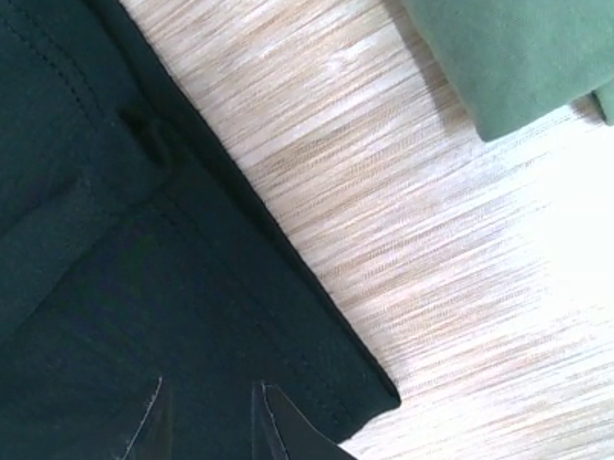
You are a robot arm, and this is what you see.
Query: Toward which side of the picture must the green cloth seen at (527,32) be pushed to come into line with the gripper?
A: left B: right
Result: A
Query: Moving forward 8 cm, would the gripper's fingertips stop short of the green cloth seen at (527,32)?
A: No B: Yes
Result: A
